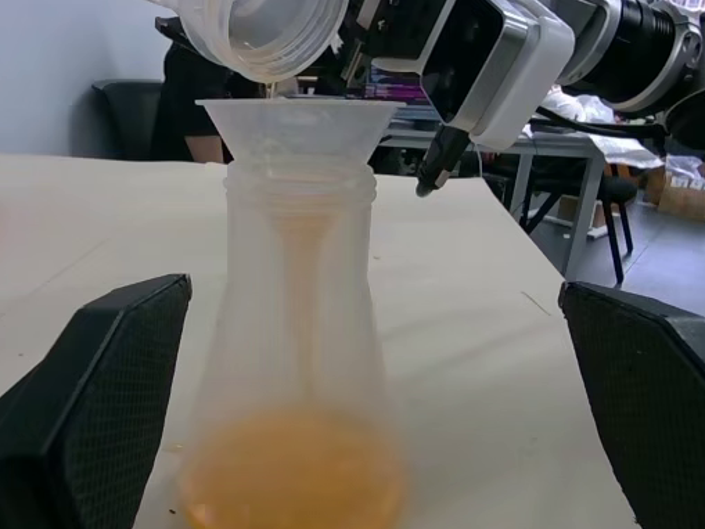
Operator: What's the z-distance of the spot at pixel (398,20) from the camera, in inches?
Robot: About 7.9in from the camera.
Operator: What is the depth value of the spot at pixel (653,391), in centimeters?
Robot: Roughly 7.3cm from the viewpoint.
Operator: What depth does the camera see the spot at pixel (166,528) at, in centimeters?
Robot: The depth is 19.0cm.
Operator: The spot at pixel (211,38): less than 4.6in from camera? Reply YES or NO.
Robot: NO.
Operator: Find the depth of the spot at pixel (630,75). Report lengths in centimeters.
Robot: Maybe 29.0cm.
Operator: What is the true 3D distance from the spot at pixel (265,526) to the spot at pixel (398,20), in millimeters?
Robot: About 191mm apart.
